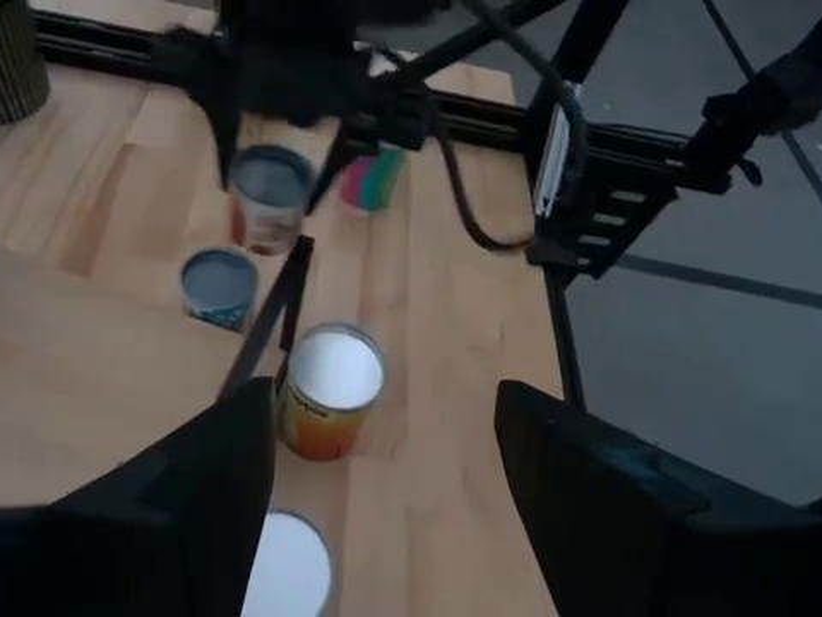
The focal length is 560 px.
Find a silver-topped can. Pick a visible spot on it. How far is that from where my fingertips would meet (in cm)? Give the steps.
Where the fingertips would meet: at (397, 411), depth ~ 11.0 cm
Silver-topped can: at (271, 177), depth ~ 40.1 cm
Ahead = object depth - fingertip depth = 40.1 - 11.0 = 29.1 cm
Right of the fingertips ~ -6.4 cm
Down from the fingertips ~ -11.8 cm
Distance = sqrt(ahead**2 + right**2 + down**2) = sqrt(29.1**2 + (-6.4)**2 + (-11.8)**2) = 32.0 cm
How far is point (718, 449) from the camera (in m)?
1.541
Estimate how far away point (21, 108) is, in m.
0.592
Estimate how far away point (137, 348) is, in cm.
42.1
